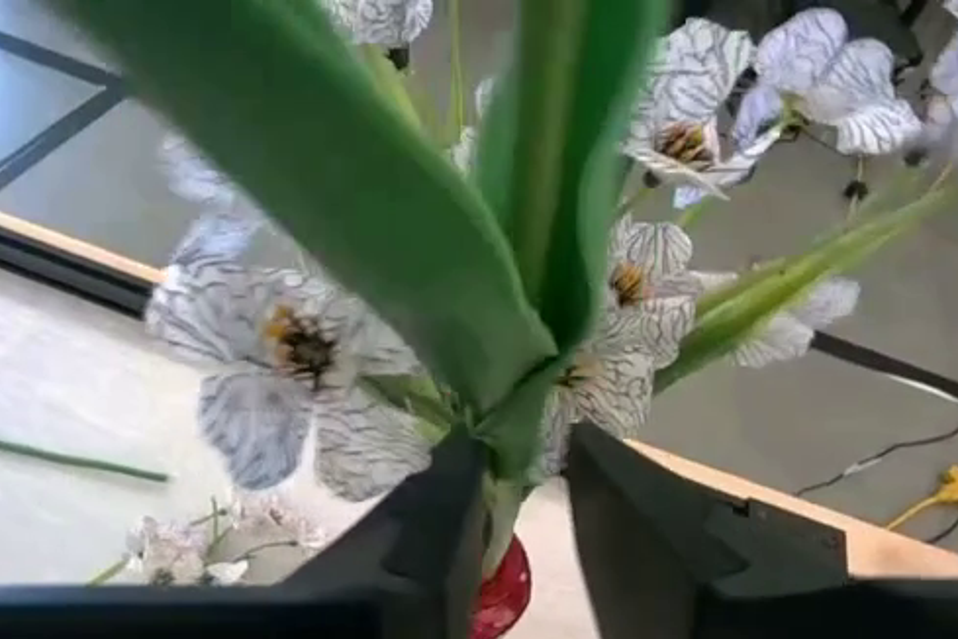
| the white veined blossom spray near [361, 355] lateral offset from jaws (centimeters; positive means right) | -3.2 |
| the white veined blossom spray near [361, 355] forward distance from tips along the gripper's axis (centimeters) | 1.0 |
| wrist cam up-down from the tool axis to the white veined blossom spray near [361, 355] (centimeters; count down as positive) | -1.5 |
